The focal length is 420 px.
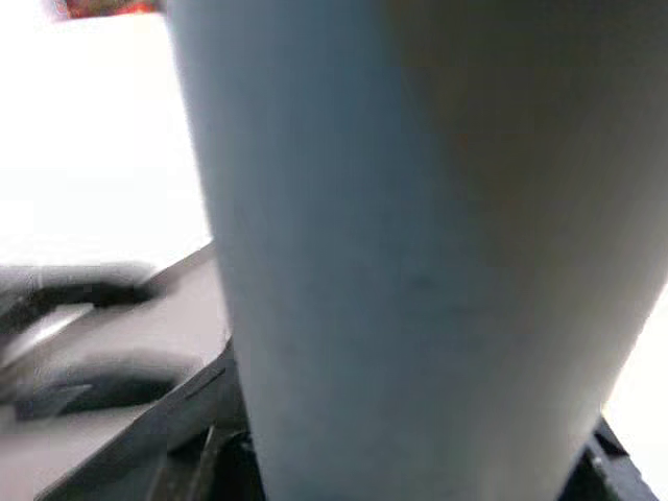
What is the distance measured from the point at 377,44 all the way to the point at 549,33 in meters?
0.014

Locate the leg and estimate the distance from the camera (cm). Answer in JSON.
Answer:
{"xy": [418, 262], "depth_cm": 4.3}

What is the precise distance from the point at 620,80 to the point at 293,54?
0.095 ft

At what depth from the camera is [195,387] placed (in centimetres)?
7.0

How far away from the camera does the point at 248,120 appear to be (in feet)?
0.141

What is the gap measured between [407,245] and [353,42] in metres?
0.020

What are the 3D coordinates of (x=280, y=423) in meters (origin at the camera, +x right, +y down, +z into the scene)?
(-0.008, 0.026, 0.061)

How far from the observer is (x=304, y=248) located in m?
0.046

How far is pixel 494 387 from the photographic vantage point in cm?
5.0

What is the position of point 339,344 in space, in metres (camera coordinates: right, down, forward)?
(0.001, 0.012, 0.050)

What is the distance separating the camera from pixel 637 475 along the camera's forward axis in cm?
6.1

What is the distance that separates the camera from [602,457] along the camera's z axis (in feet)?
0.206

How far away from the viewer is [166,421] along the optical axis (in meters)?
0.065

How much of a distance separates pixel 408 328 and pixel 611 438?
0.045m

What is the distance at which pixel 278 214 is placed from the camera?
46mm
